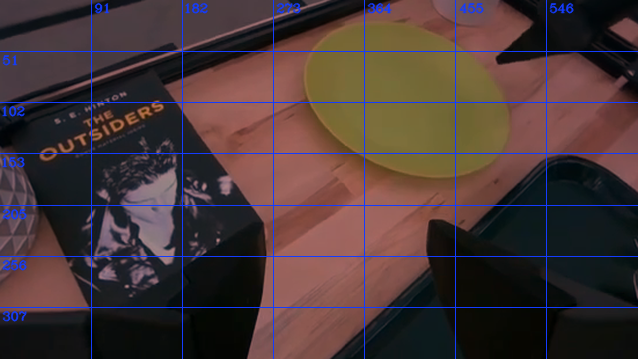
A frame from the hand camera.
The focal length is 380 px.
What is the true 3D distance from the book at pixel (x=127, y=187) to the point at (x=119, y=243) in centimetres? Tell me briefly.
Just about 5.2 cm.
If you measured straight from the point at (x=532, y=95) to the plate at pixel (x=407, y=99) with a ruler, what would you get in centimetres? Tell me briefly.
approx 19.8 cm
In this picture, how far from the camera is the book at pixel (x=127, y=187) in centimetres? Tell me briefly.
It's roughly 32.7 cm from the lens.
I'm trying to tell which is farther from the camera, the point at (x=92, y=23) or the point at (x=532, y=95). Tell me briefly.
The point at (x=92, y=23) is deeper.
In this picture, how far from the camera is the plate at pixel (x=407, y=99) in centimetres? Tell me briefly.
About 46.7 cm from the camera.
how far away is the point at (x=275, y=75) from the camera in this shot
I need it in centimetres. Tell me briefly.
Roughly 45.3 cm.
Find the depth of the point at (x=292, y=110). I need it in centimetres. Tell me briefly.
Roughly 42.8 cm from the viewpoint.
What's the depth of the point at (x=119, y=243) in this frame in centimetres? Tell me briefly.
Roughly 30.3 cm from the viewpoint.
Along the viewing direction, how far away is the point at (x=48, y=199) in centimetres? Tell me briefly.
The camera is 31.4 cm from the point at (x=48, y=199).
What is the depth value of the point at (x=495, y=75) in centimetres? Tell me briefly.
The depth is 53.4 cm.
